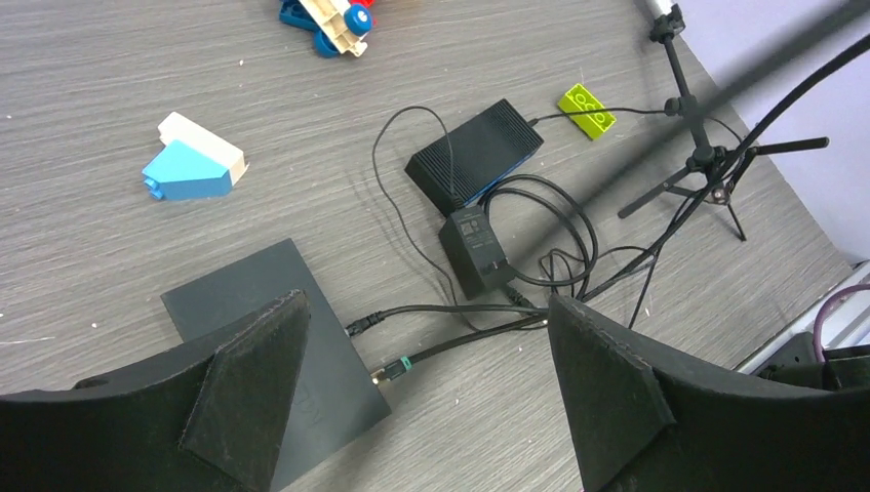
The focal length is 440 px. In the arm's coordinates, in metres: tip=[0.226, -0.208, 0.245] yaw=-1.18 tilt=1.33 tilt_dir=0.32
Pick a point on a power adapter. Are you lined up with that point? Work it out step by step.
Power adapter: at (469, 241)
Where the gripper would land if lowered straight down: (346, 387)
Offset right in the picture ≈ 0.089 m
Offset up in the picture ≈ 0.119 m
Picture right, in the arm's axes = (cos(yaw), sin(yaw)) = (cos(-1.18), sin(-1.18)) = (0.381, -0.925)
Picture up, in the arm's axes = (-sin(yaw), cos(yaw)) = (0.925, 0.381)
Move = offset right × picture right + offset up × picture up = 0.089 × (0.381, -0.925) + 0.119 × (0.925, 0.381) = (0.144, -0.037) m
Target = tip + move = (0.226, -0.208) + (0.144, -0.037) = (0.370, -0.245) m
Distance to move = √(0.144² + (-0.037)²) = 0.149 m
Lined up (within 0.02 m)? 0.149 ≥ 0.02, so no
